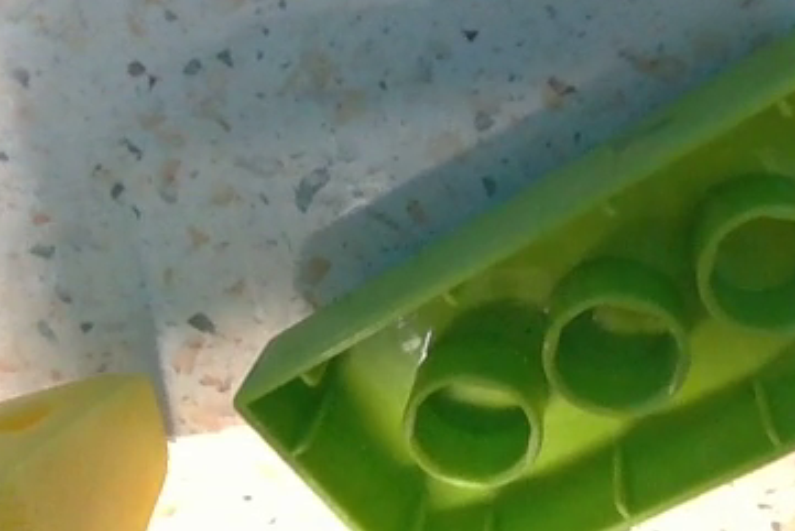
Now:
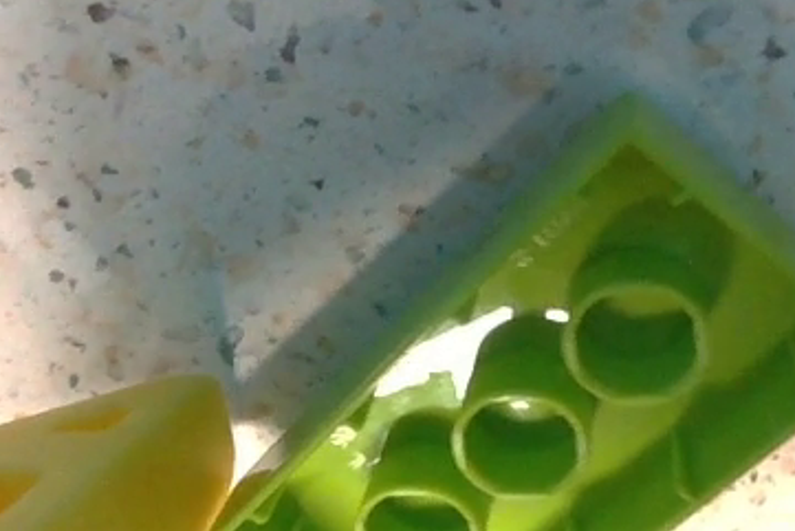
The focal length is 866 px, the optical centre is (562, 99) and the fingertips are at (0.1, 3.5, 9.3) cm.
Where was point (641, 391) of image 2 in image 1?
[758, 323]
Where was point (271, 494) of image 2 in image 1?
[330, 355]
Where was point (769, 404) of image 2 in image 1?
out of view
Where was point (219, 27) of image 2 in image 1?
out of view
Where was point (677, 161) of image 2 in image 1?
out of view
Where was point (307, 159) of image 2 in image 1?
[467, 4]
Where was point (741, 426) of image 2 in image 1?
out of view
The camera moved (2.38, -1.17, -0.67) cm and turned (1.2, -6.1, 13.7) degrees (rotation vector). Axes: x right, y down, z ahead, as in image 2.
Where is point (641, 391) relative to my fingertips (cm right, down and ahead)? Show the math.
Same point in image 1: (758, 323)
Lens distortion: small
Without the rotation = (758, 323) rotated by (-1.2, 6.1, -13.7) degrees = (910, 284)
Parallax in x = 910 - 641 = 269 px
Pixels from centre = 910 - 562 = 348 px
Depth = (focal length * move right - pixels from centre * move ahead) / parallax = (866 * 2.38 - 348 * (-0.67)) / 269 = (2061.08 - (-233.16)) / 269 = 2294.24 / 269 = 8.5 cm
Right of the camera = (x - centre x) * depth / focal length = (641 - 562) * 8.5 / 866 = 0.8 cm
Down from the camera = (y - centre y) * depth / focal length = (391 - 99) * 8.5 / 866 = 2.9 cm
Offset = (right, down, depth) - fingertips = (0.8, 2.9, 8.5) - (0.1, 3.5, 9.3) = (0.7, -0.6, -0.8) cm
Would closing now pinch that exact spot? yes
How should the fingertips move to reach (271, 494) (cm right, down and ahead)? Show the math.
Same point in image 1: (330, 355)
Lens distortion: small
Without the rotation = (330, 355) rotated by (-1.2, 6.1, -13.7) degrees = (492, 406)
Parallax in x = 492 - 271 = 221 px
Pixels from centre = 492 - 562 = -70 px
Depth = (focal length * move right - pixels from centre * move ahead) / parallax = (866 * 2.38 - (-70) * (-0.67)) / 221 = (2061.08 - 46.9) / 221 = 2014.18 / 221 = 9.1 cm
Right of the camera = (x - centre x) * depth / focal length = (271 - 562) * 9.1 / 866 = -3.1 cm
Down from the camera = (y - centre y) * depth / focal length = (494 - 99) * 9.1 / 866 = 4.2 cm
Offset = (right, down, depth) - fingertips = (-3.1, 4.2, 9.1) - (0.1, 3.5, 9.3) = (-3.2, 0.7, -0.2) cm
Would closing now pinch that exact spot? maybe
